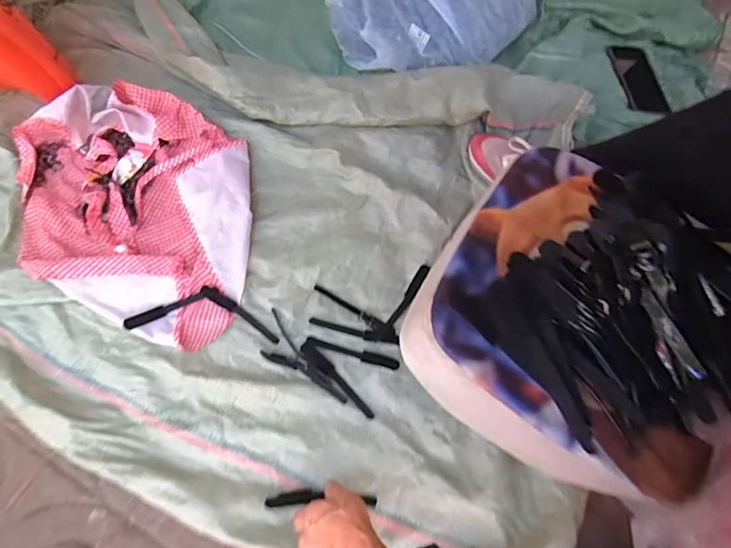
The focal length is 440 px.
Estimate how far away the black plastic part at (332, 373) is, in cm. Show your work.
Edge pixels: (305, 341), (369, 419)
True size ≈ 13.8 cm
Apparent size = √((369 − 305)² + (419 − 341)²) = 101 px
Distance = focal length × true size ÷ apparent size = 440 × 13.8 ÷ 101 = 60.1 cm
